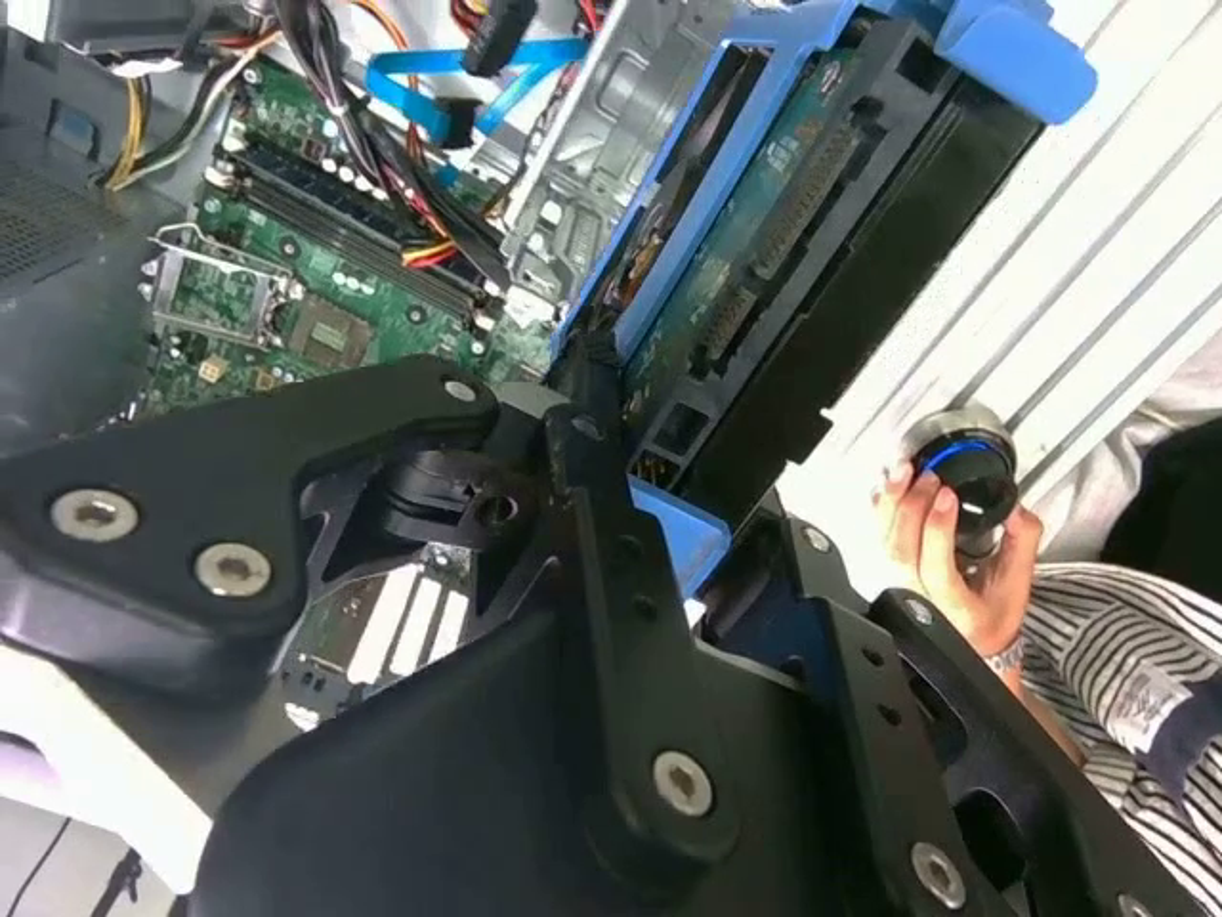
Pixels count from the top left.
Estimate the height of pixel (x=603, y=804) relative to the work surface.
About 38.3 centimetres
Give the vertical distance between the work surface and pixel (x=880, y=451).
About 0.0 centimetres
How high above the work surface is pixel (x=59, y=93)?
About 0.0 centimetres
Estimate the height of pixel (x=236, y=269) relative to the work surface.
About 2.4 centimetres
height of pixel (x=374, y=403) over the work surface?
About 33.5 centimetres
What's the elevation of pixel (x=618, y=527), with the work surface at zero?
About 34.6 centimetres
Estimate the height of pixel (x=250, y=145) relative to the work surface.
About 2.3 centimetres
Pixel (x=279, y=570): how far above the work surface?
About 36.8 centimetres
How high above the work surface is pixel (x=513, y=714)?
About 37.2 centimetres
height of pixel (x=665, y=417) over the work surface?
About 31.3 centimetres
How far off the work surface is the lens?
About 42.0 centimetres
